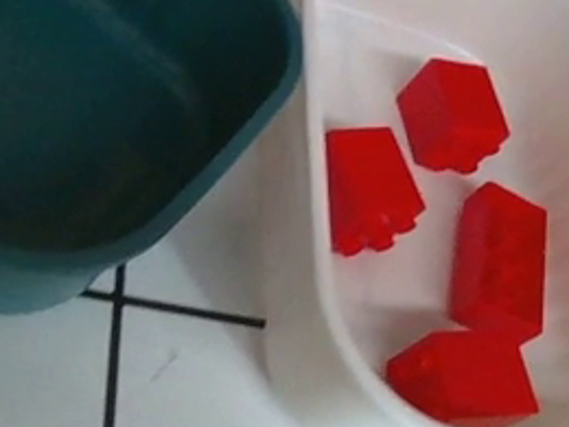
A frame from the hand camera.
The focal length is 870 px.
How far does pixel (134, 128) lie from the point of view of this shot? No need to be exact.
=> Pixel (134, 128) sits about 33 centimeters away.
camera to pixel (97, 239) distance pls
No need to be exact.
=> Roughly 30 centimeters from the viewpoint.
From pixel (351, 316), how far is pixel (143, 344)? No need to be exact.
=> roughly 8 centimeters
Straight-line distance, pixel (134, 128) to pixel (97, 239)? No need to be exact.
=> They're about 5 centimeters apart.
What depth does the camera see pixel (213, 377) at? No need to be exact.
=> I'd say 30 centimeters.
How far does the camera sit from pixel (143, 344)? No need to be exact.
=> 29 centimeters from the camera.
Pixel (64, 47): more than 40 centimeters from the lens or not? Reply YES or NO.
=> NO
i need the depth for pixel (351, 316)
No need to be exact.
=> 34 centimeters.
